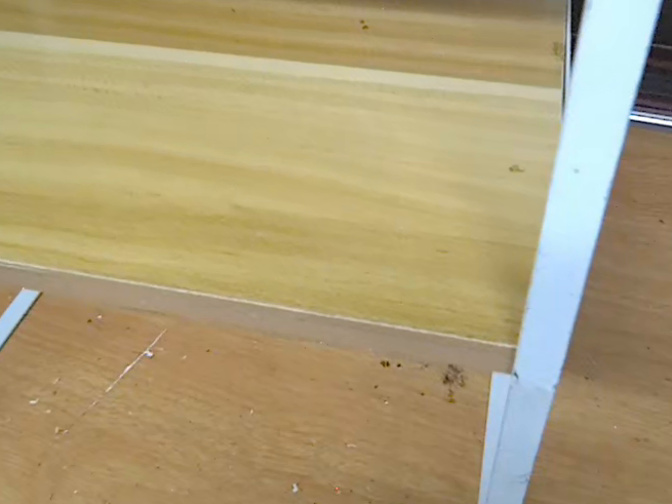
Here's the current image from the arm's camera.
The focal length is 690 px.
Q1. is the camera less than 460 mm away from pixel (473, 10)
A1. Yes

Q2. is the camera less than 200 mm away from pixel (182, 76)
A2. No

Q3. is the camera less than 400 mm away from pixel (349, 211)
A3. Yes

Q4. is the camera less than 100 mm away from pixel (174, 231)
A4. No

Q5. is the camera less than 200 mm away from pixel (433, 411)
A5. No

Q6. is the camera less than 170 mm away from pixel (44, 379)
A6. No

